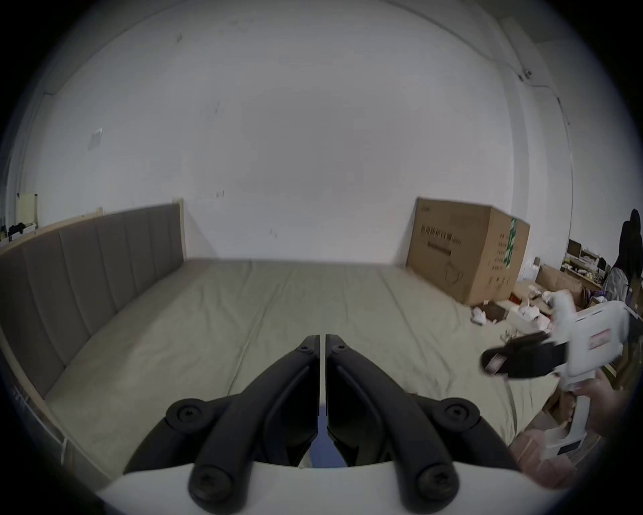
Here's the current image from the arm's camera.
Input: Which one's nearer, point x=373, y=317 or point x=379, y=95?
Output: Closer: point x=373, y=317
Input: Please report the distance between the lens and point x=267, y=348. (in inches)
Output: About 17.5 inches.
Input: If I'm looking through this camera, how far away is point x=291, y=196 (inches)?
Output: Its depth is about 41.4 inches.
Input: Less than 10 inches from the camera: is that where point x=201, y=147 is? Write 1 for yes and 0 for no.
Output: 0
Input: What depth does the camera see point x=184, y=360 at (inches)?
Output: 13.6 inches.
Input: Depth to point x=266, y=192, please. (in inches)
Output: I'd estimate 40.2 inches.
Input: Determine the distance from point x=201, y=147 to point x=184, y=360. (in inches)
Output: I get 43.8 inches.
